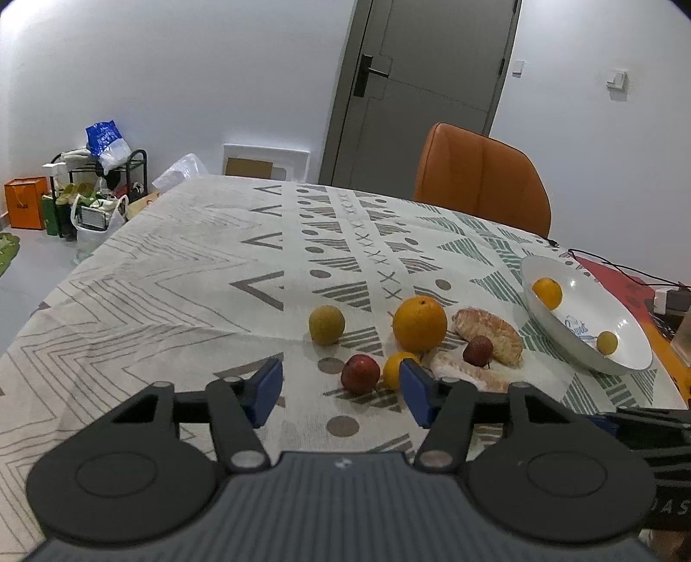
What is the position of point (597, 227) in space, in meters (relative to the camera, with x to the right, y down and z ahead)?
(0.918, -0.221, 0.871)

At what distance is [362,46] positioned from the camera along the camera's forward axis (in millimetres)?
1266

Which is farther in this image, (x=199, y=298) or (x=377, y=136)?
(x=377, y=136)

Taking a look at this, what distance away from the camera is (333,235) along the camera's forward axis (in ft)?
1.174

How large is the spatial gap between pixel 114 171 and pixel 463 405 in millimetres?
1911

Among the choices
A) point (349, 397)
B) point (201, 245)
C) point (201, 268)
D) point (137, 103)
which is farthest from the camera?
point (137, 103)

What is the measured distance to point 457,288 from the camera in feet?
1.021

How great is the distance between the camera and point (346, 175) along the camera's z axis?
165.9cm

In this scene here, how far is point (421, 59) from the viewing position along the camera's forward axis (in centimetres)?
131.7

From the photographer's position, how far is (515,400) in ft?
0.266

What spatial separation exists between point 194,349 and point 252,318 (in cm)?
4.9

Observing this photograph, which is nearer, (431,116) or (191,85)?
(191,85)

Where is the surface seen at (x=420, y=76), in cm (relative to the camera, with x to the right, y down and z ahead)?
(40.6, -110.2, 137.1)

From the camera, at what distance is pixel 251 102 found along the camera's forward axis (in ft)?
4.536

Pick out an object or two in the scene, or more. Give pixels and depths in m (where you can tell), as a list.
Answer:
- floor [36,266]
- greenish fruit [327,325]: 0.214 m
- dark plum [478,350]: 0.220 m
- orange chair [480,190]: 0.805 m
- red mat [626,285]
- white plate [557,324]: 0.242 m

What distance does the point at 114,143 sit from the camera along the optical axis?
4.106ft

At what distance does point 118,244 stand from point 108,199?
4.579 ft

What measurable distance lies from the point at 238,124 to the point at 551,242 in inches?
59.37
